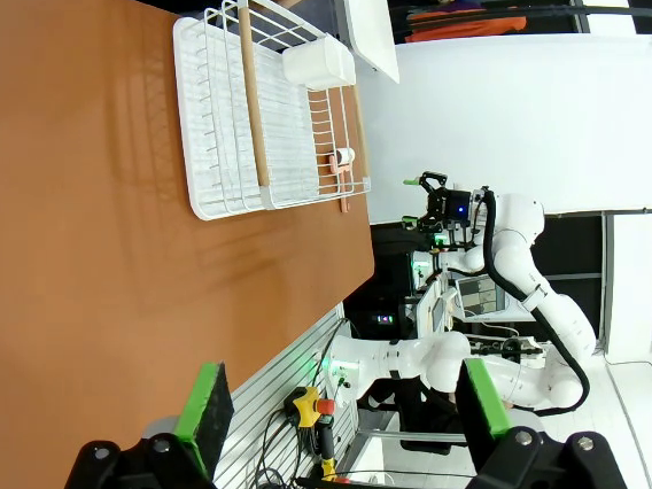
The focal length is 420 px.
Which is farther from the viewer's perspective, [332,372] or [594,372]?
[594,372]

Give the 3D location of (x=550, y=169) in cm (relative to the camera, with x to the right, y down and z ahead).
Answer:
(110.6, -37.9, 183.2)

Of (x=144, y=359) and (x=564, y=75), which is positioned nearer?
(x=144, y=359)

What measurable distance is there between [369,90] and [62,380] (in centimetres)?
197.1

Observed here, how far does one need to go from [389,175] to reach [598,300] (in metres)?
3.612

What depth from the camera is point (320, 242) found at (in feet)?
3.131

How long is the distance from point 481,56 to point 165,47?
1.739m

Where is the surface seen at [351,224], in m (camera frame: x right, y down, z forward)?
(0.071, -0.055, 1.139)

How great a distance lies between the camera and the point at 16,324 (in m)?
0.311

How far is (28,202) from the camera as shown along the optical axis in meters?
0.332

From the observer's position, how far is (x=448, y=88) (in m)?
1.897

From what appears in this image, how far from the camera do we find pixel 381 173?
2129mm

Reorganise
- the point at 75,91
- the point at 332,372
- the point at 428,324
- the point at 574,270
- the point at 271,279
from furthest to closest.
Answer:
the point at 574,270 > the point at 428,324 > the point at 332,372 > the point at 271,279 > the point at 75,91

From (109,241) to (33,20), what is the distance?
269 mm

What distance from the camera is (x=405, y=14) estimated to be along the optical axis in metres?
2.352

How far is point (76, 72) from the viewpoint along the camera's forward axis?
0.380m

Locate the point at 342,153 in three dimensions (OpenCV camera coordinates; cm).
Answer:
(4.1, -23.1, 103.7)

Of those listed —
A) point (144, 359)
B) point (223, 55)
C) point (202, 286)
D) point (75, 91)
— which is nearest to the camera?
point (75, 91)

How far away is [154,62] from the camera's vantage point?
0.493 meters

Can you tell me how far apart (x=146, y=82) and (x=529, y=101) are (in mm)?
1844

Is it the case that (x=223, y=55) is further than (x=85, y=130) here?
Yes

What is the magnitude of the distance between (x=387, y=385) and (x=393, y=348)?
1.719 m

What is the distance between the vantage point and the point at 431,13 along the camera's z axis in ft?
7.473
